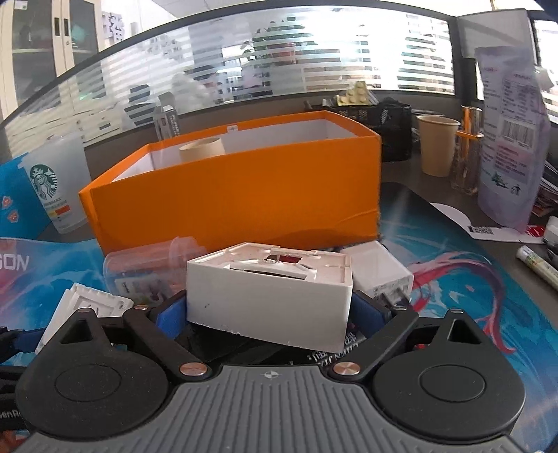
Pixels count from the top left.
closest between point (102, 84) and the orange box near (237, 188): orange box near (237, 188)
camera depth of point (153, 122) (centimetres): 50
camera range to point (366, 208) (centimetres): 22
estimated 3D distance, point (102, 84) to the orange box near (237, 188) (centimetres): 54
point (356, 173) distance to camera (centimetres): 20
